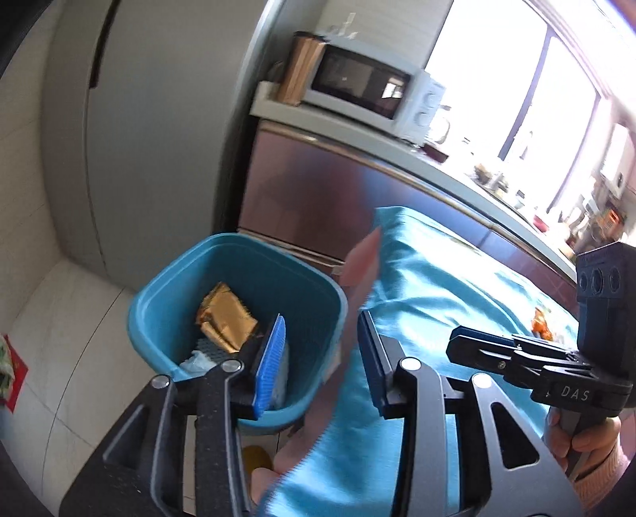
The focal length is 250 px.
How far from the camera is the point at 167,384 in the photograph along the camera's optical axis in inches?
2.37

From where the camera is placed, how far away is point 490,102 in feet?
2.72

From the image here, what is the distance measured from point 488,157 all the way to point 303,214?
937 mm

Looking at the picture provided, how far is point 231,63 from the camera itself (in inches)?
11.89

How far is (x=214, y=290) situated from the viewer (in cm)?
27.6

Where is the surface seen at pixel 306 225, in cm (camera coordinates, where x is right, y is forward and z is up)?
(-3.4, 59.7, 7.7)

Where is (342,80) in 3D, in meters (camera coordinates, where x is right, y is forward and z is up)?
(0.060, 0.534, 0.473)

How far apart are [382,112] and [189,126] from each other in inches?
19.05

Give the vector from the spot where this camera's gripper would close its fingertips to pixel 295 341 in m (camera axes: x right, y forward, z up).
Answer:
(-0.031, 0.155, -0.068)

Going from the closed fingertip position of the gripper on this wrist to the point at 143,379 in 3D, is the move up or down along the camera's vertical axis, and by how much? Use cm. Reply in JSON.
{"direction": "down", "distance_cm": 33.5}

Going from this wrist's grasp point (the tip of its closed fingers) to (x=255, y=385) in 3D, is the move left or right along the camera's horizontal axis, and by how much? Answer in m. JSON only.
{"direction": "left", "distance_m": 0.020}

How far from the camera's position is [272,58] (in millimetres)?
412

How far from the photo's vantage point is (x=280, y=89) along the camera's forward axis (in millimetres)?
437

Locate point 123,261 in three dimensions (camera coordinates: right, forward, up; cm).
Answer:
(-59.7, 56.5, -1.5)

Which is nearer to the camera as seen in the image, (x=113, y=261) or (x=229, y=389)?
(x=229, y=389)

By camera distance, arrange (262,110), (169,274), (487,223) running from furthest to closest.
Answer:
(487,223), (262,110), (169,274)

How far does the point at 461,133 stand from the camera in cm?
94.9

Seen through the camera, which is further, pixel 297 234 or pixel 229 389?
pixel 297 234

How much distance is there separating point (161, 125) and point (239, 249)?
35.3cm

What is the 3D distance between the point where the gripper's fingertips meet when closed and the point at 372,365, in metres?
0.05

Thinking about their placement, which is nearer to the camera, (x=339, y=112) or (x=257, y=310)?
(x=257, y=310)

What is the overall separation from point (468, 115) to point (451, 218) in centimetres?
79.5

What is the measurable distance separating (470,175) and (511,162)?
303mm

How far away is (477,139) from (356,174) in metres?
0.95

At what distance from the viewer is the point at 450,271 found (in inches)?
9.86

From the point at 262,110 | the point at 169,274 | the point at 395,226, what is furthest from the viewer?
the point at 262,110

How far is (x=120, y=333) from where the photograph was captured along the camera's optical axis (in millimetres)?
586
